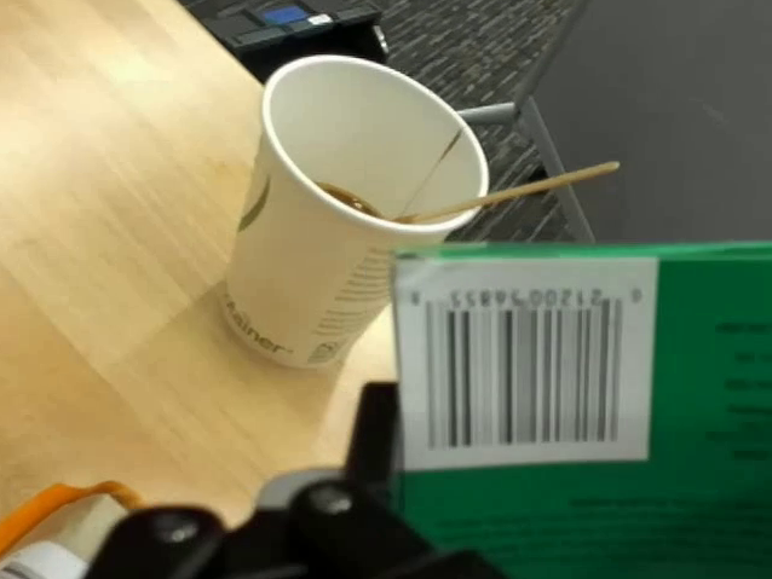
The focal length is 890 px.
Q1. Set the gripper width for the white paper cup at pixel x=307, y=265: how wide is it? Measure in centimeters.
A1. 7.5 cm

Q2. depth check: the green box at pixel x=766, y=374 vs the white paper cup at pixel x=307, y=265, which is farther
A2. the white paper cup

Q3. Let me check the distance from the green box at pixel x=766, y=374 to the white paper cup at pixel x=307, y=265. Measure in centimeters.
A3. 20.5 cm

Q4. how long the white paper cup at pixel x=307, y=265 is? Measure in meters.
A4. 0.121 m

